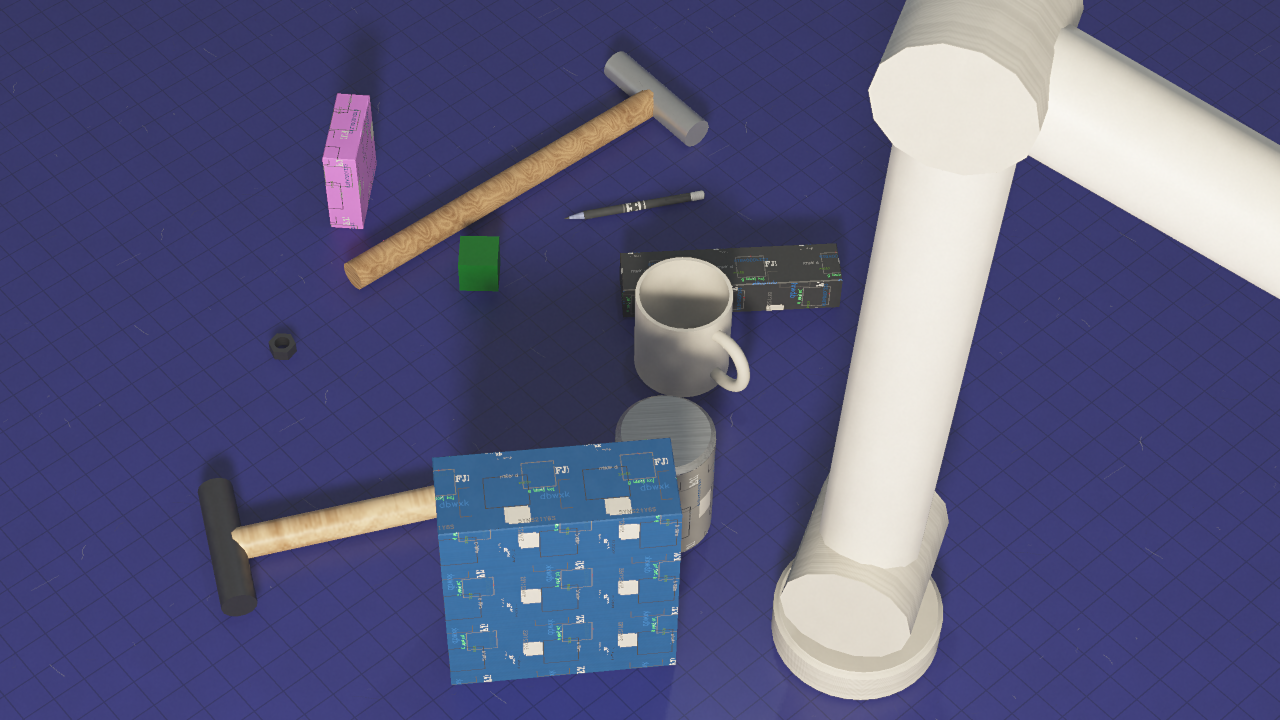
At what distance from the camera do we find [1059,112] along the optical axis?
4.325 feet

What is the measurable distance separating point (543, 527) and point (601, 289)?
419mm

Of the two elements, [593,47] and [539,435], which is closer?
[539,435]

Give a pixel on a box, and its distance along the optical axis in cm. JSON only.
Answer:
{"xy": [559, 559], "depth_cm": 167.3}

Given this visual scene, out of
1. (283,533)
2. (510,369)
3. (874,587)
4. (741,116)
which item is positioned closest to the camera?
(874,587)

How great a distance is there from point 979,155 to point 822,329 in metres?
0.67

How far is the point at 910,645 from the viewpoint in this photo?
1.77m

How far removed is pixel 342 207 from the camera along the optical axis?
80.36 inches

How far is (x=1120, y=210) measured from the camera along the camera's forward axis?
6.843 feet

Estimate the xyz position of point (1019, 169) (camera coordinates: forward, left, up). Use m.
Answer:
(2.114, -0.327, 0.164)

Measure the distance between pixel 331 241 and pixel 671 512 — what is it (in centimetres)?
53.1

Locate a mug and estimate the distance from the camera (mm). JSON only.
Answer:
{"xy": [686, 351], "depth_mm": 1908}

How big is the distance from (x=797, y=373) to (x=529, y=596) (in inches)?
14.49

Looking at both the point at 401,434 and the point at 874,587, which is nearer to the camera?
the point at 874,587

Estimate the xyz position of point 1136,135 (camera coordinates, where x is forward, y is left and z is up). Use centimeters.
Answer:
(131.9, -26.7, 12.1)

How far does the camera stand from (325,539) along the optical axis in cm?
184.8

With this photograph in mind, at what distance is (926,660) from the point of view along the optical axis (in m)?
1.78

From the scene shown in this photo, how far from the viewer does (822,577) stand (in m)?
1.69

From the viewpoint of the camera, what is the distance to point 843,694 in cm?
177.2
